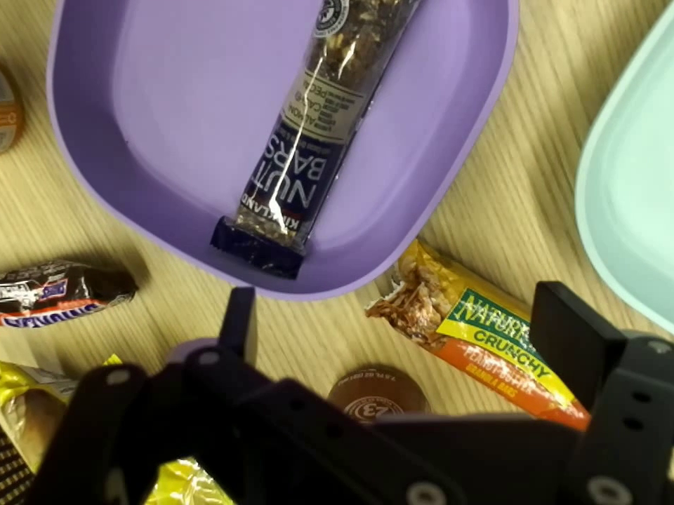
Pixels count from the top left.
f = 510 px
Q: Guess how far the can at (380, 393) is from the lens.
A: 25.0 centimeters or so.
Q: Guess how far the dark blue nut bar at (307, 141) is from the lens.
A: 21.6 centimeters or so.
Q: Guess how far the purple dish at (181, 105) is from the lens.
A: 24.7 centimeters or so.
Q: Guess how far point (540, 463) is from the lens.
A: 8.6 centimeters or so.
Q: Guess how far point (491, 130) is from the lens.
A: 23.0 centimeters or so.
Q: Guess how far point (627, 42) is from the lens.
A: 21.0 centimeters or so.
